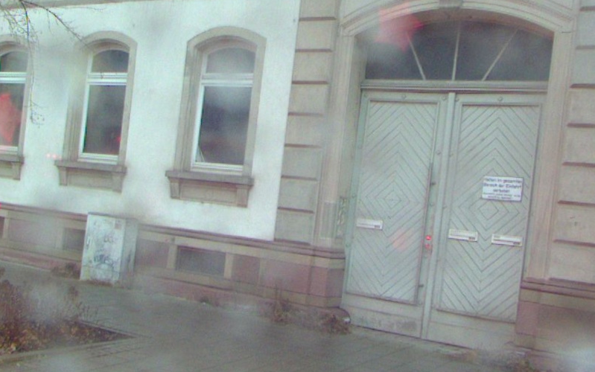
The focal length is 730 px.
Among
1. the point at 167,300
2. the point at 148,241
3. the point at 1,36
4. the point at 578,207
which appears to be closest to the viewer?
the point at 578,207

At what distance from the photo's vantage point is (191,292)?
1075 centimetres

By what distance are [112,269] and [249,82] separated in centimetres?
342

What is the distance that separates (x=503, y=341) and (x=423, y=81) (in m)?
3.39

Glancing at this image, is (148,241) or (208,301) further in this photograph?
(148,241)

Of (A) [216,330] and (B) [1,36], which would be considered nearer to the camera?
(A) [216,330]

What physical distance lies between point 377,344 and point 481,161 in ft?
8.65

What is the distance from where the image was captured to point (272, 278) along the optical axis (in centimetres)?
1005

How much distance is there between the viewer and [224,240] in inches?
419

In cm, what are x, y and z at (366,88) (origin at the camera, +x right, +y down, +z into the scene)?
(92, -129, 1033)

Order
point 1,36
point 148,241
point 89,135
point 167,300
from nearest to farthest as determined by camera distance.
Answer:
point 167,300 < point 148,241 < point 89,135 < point 1,36

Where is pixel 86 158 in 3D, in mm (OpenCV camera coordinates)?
(-3613, -452, 12337)

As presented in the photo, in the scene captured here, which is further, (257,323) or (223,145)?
(223,145)

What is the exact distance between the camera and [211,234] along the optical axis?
35.2 feet

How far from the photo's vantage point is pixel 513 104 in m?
9.43

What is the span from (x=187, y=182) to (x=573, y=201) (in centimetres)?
542

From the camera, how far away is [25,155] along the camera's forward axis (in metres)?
12.8

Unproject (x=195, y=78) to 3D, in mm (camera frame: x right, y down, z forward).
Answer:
(-1578, -1582, 11249)

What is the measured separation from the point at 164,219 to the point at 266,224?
1.82 m

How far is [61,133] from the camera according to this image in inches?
489

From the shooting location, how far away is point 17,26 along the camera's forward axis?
43.0ft

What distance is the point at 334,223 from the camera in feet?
32.6

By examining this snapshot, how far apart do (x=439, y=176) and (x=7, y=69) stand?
8.49 metres
